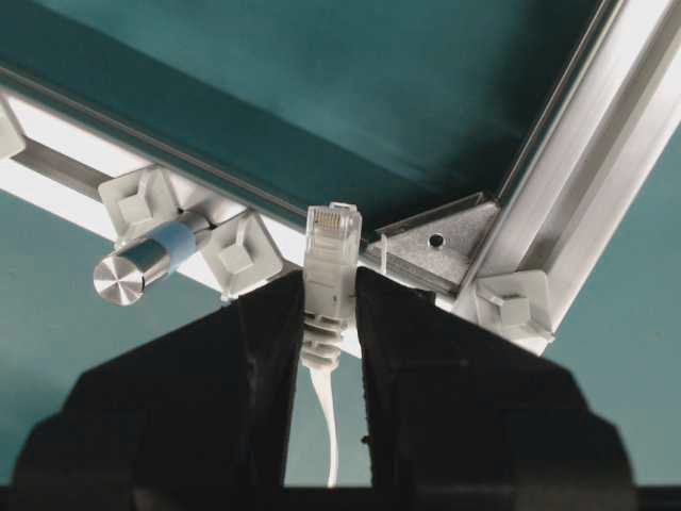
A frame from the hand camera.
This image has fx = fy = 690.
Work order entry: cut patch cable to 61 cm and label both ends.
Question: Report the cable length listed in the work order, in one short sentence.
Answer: The listed cable length is 61 cm.

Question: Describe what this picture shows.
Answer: Black gripper fingers hold a pale network cable plug in front of a metal frame with white square mounts, a triangular corner plate and a metal post with a blue band, against a teal background.

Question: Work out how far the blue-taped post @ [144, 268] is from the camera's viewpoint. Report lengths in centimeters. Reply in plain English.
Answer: Looks like 15.2 cm.

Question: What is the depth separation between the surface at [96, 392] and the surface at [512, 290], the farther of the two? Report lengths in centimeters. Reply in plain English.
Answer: The gap is 11.1 cm.

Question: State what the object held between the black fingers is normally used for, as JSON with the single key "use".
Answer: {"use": "connecting devices to a wired network"}

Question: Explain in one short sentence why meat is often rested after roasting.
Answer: Resting helps the meat hold on to its juices when it is sliced.

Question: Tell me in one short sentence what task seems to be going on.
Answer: A gripper seems to be handling a network cable near a metal frame.

